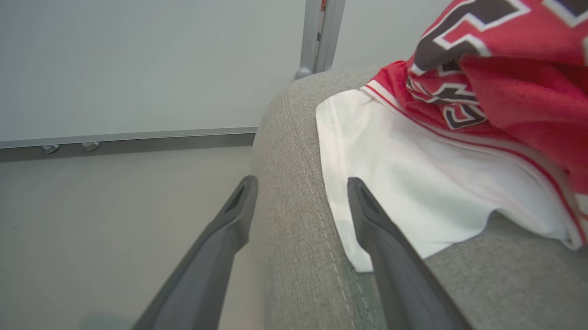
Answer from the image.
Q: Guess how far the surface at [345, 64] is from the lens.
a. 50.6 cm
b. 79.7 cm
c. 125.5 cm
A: a
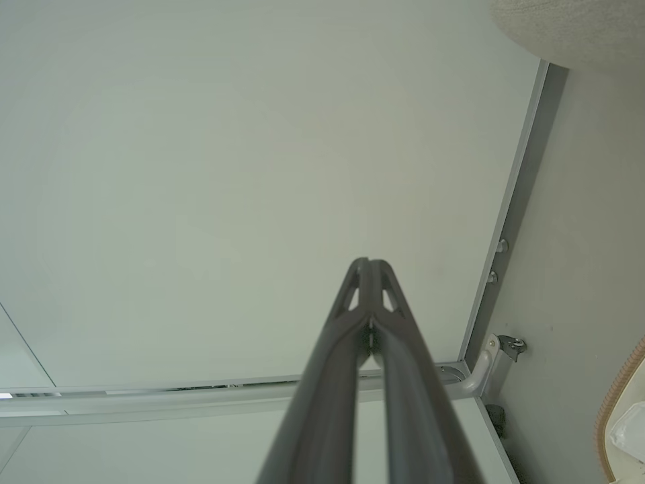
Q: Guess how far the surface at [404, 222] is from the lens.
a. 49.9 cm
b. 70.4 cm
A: b
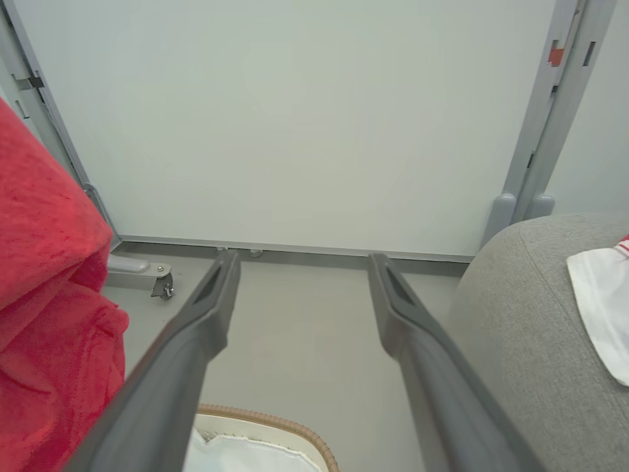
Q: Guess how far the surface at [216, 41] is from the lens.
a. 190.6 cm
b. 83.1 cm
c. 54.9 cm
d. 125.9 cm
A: c
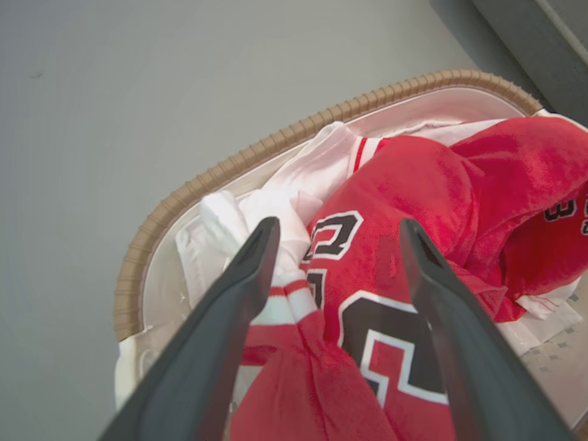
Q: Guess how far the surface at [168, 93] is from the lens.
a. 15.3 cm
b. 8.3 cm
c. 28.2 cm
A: c
